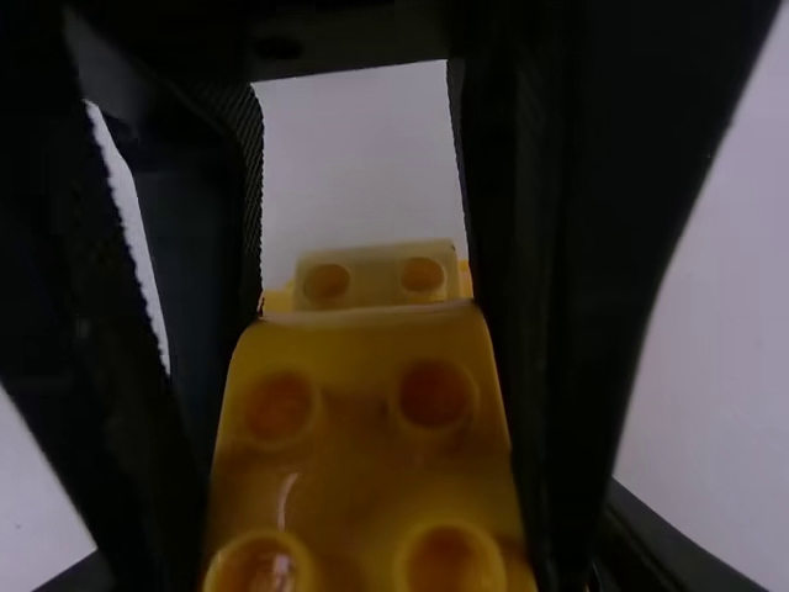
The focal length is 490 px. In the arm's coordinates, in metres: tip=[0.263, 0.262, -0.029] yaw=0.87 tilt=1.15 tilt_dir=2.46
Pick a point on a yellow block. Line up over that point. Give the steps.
Yellow block: at (356, 480)
Going straight down, the gripper lands at: (399, 479)
Offset right in the picture ≈ -0.003 m
Offset up in the picture ≈ -0.014 m
Picture right, in the arm's axes = (cos(yaw), sin(yaw)) = (cos(0.87), sin(0.87)) = (0.645, 0.764)
Picture up, in the arm's axes = (-sin(yaw), cos(yaw)) = (-0.764, 0.645)
Move = offset right · picture right + offset up · picture up = -0.003 · (0.645, 0.764) + (-0.014) · (-0.764, 0.645) = (0.009, -0.011) m
New position = tip + move = (0.263, 0.262) + (0.009, -0.011) = (0.272, 0.251) m
Distance to move = √(0.009² + (-0.011)²) = 0.014 m
Lined up before the move (within 0.02 m)? 0.014 < 0.02, so yes
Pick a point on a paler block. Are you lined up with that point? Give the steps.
Paler block: at (374, 274)
Going straight down, the gripper lands at: (399, 479)
Offset right in the picture ≈ -0.002 m
Offset up in the picture ≈ 0.024 m
Picture right, in the arm's axes = (cos(yaw), sin(yaw)) = (cos(0.87), sin(0.87)) = (0.645, 0.764)
Picture up, in the arm's axes = (-sin(yaw), cos(yaw)) = (-0.764, 0.645)
Move = offset right · picture right + offset up · picture up = -0.002 · (0.645, 0.764) + 0.024 · (-0.764, 0.645) = (-0.020, 0.014) m
New position = tip + move = (0.263, 0.262) + (-0.020, 0.014) = (0.243, 0.276) m
Distance to move = √((-0.020)² + 0.014²) = 0.024 m
Lined up (within 0.02 m)? 0.024 ≥ 0.02, so no
